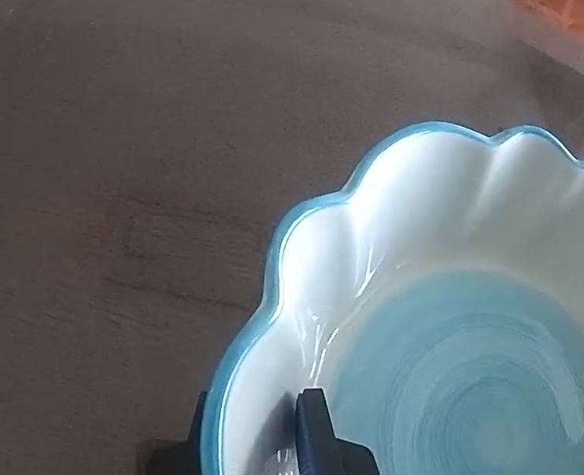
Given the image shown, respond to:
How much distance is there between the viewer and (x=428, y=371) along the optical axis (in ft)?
0.451

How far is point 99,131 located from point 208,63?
2.25 inches

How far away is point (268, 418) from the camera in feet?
0.317

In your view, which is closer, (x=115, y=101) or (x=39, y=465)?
(x=39, y=465)

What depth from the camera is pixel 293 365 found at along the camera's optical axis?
10.7cm

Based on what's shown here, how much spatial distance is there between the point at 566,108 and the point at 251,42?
17.4cm

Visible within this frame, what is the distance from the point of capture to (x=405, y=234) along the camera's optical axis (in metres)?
0.140

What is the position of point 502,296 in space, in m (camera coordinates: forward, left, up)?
(0.152, -0.071, -0.019)

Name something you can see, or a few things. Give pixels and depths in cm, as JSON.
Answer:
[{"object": "glossy dark-brown patterned table", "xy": [94, 135], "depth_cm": 17.3}]

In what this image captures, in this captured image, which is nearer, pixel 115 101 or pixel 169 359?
pixel 169 359

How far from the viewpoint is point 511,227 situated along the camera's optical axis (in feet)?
0.492

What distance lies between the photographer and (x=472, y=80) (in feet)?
0.742

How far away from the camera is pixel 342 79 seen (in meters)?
0.208

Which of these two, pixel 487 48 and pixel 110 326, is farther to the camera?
pixel 487 48

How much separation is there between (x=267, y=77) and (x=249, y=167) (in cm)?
5.0

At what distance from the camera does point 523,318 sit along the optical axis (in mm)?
150

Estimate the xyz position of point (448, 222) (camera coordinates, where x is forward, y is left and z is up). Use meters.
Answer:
(0.145, -0.048, 0.005)

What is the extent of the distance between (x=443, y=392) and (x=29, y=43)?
0.228m
